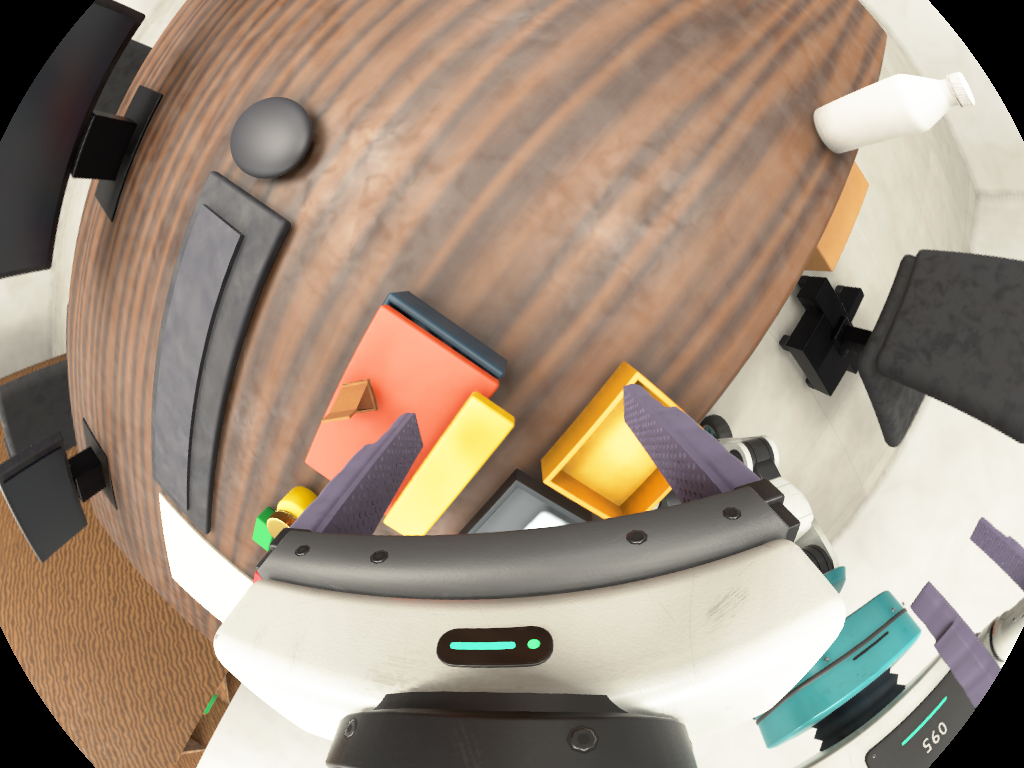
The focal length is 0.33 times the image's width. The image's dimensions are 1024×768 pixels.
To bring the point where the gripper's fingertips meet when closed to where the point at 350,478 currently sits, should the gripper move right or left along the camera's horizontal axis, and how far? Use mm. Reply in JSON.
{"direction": "left", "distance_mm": 73}

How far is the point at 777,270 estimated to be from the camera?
0.287 metres

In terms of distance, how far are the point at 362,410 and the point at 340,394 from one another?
0.028 meters

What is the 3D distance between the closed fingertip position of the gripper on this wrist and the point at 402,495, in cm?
14.6

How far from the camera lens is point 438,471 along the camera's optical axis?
0.269 m

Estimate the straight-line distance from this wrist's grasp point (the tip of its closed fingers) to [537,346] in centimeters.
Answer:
13.0

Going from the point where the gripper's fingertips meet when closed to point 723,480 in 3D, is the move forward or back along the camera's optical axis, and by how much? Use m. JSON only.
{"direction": "back", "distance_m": 0.116}

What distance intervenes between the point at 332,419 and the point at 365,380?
1.96 inches

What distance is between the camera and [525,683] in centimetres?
3.6

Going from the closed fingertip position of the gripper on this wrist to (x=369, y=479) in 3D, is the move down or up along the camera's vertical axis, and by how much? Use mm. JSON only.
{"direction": "down", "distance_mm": 21}

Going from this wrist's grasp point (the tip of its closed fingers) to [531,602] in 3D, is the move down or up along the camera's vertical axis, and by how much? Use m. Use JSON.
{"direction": "down", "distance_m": 0.019}

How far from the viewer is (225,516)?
1.378ft

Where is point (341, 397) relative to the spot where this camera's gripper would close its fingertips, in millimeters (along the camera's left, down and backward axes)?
(143, -10, -46)

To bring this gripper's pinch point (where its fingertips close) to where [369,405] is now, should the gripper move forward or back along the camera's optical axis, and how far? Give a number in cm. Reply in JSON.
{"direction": "forward", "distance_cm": 5.8}

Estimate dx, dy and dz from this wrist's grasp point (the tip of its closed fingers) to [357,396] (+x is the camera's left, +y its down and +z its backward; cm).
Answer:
(12.7, -1.1, -4.4)

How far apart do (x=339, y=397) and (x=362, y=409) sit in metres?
0.024

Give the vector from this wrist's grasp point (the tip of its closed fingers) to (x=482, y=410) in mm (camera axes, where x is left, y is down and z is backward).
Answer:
(27, -1, -45)

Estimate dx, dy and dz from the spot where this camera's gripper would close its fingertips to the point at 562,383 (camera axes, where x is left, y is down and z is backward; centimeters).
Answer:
(-4.5, -2.1, -12.6)

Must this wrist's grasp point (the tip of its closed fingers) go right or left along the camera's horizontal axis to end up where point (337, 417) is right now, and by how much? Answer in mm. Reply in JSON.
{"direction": "left", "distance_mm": 132}

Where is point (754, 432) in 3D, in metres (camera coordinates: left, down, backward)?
(-1.002, 0.200, -1.156)
